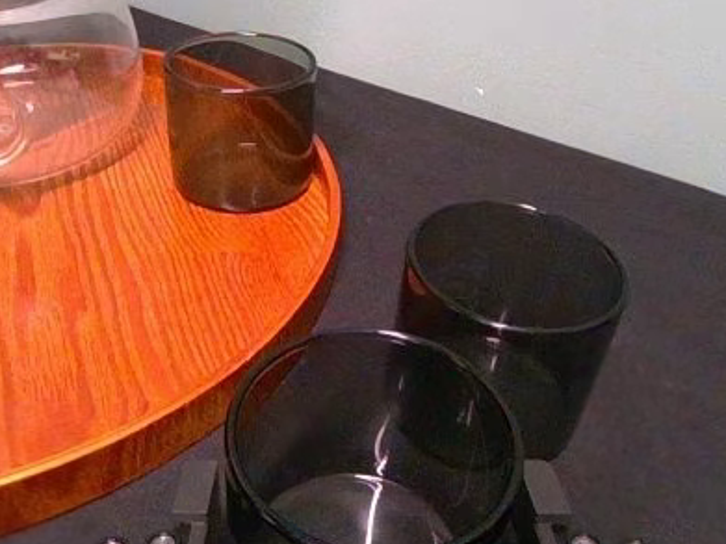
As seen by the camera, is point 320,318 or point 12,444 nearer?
point 12,444

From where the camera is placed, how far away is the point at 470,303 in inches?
10.29

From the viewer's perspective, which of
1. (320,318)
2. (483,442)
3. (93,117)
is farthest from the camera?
(93,117)

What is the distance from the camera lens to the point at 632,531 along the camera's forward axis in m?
0.212

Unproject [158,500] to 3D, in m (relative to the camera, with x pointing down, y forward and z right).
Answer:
(0.065, 0.207, -0.058)

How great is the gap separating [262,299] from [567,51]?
0.755ft

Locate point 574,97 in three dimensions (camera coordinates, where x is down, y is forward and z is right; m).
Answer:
(-0.097, 0.405, 0.117)

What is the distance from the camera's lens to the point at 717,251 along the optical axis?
33.4 cm

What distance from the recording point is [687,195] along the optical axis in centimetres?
37.4

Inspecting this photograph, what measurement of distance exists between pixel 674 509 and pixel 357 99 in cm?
29.8

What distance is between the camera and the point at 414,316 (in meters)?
0.213

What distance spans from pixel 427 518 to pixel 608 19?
0.944ft

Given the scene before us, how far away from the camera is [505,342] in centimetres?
19.4

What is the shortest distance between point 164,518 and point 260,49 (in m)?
0.221

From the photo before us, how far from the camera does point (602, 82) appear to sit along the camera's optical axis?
0.393 meters

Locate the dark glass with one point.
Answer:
[374, 448]

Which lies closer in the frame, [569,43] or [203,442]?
[203,442]

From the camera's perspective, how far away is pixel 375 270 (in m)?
0.304
